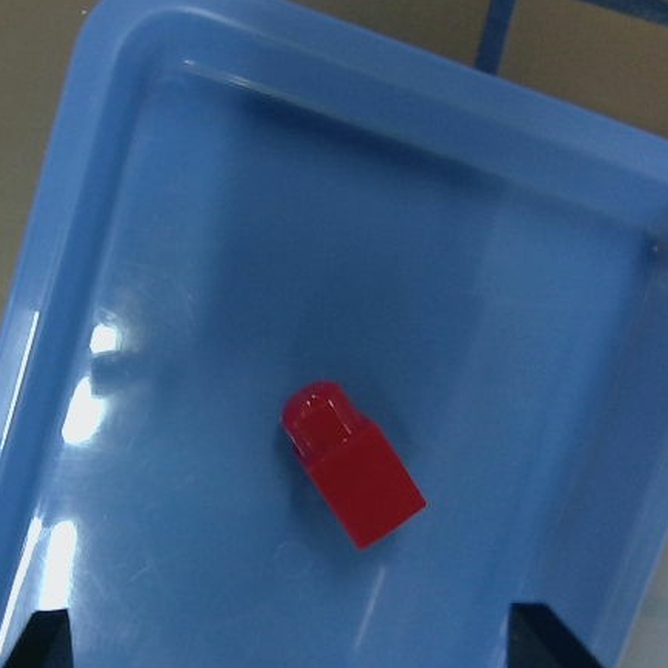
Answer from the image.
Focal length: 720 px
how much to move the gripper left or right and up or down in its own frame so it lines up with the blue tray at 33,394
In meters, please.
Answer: It's 0.08 m to the left and 0.04 m up in the gripper's frame.
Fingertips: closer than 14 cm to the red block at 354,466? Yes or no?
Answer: Yes
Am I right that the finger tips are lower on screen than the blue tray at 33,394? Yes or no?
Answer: Yes.
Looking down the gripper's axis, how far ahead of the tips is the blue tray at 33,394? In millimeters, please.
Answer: I'd say 90 mm.
